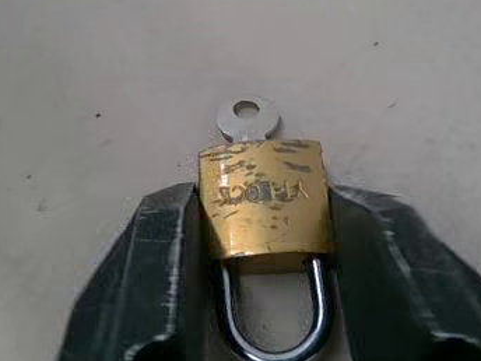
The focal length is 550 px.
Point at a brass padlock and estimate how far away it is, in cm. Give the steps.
Pixel: (263, 188)
Edges: (209, 242), (329, 223)
Apparent span = √((329 - 209)² + (242 - 223)²) = 121 px
Real span ≈ 2.2 cm
Depth = focal length · real span / apparent span = 550 · 2.2 / 121 = 10.0 cm
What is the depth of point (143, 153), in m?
0.111
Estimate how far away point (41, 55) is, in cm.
12.7
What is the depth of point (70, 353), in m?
0.067
